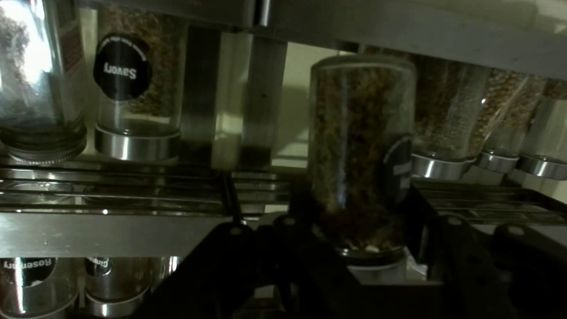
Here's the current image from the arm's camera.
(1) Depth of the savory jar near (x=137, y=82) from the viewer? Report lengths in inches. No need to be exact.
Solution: 7 in
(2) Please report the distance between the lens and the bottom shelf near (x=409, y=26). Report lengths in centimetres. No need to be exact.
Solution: 19 cm
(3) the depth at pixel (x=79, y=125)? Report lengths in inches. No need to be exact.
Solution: 9 in
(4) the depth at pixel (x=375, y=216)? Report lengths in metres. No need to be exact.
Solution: 0.14 m
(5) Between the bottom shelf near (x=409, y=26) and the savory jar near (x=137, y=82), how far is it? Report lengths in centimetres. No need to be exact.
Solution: 14 cm
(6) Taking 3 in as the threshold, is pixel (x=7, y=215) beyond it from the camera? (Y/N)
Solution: Y
